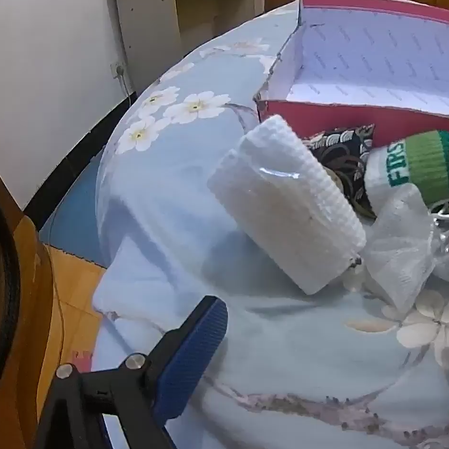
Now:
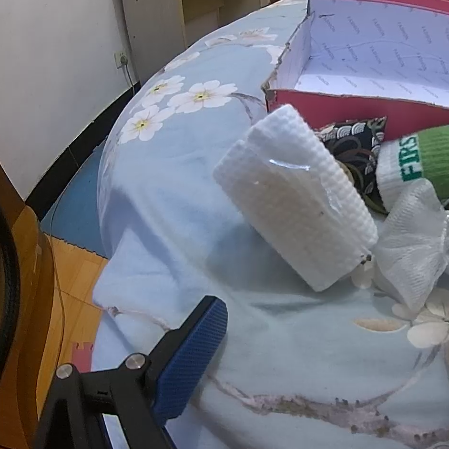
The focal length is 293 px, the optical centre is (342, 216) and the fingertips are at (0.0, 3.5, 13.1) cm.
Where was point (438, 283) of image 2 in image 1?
[426, 285]
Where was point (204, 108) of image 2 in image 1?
[198, 118]
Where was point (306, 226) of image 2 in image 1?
[296, 231]
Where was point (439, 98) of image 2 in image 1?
[428, 104]
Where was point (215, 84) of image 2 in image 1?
[209, 94]
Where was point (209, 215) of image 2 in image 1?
[205, 222]
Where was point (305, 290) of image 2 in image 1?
[297, 294]
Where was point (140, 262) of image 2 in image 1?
[139, 269]
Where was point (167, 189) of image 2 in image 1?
[163, 198]
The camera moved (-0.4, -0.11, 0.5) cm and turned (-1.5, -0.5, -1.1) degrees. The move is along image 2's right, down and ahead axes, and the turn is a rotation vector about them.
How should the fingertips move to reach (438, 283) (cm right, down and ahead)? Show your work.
Match in image 1: (426, 285)
Lens distortion: too large to triangulate
Estimated depth ≈ 14.2 cm
Right of the camera ≈ 4.9 cm
Down from the camera ≈ 3.5 cm
From the fingertips = (right, down, depth) - fingertips = (4.9, 3.5, 14.2) - (0.0, 3.5, 13.1) = (4.9, 0.0, 1.1) cm
If I closed now, would that point be between the fingertips? maybe
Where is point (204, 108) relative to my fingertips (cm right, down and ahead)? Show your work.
Match in image 1: (198, 118)
Lens distortion: too large to triangulate
Estimated depth ≈ 22.0 cm
Right of the camera ≈ -11.9 cm
Down from the camera ≈ -9.3 cm
From the fingertips = (right, down, depth) - fingertips = (-11.9, -9.3, 22.0) - (0.0, 3.5, 13.1) = (-11.9, -12.8, 8.9) cm
If I closed now, would that point be between the fingertips? no
